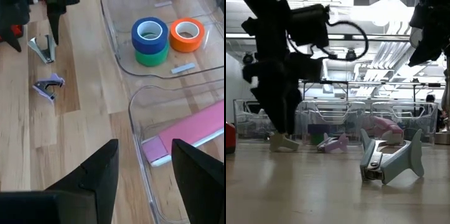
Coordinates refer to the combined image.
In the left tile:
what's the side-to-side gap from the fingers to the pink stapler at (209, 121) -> right: 8.9 centimeters
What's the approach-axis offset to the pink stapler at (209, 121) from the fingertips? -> ~13.4 centimeters
